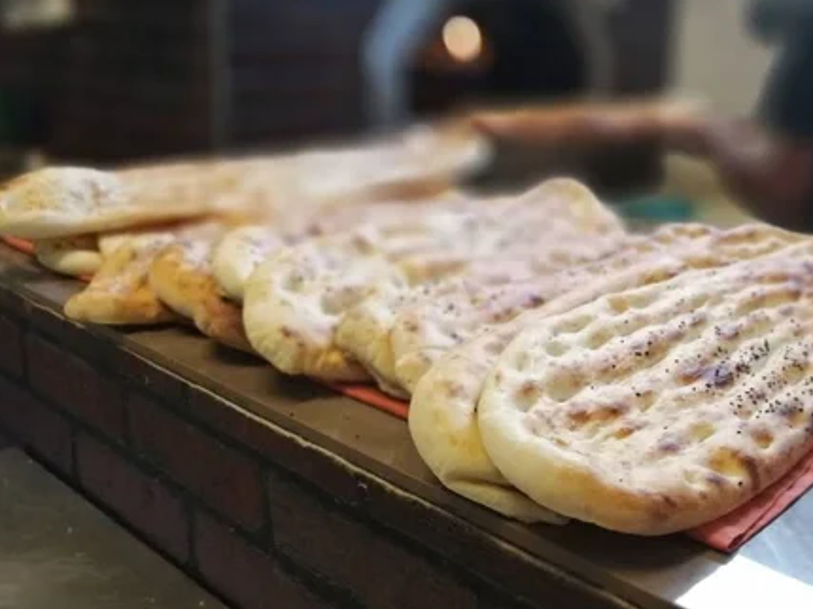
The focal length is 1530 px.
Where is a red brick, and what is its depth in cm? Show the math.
Pixel: (199, 462)
Opposite edges: (129, 407), (261, 513)
Apparent span = sqrt((261 - 129)**2 + (513 - 407)**2) = 169 px
Real span ~ 14.5 cm
Distance from the camera = focal length * real span / apparent span = 1530 * 14.5 / 169 = 131.3 cm
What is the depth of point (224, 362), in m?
1.296
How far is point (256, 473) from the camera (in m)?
1.254
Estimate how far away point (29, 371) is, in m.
1.489
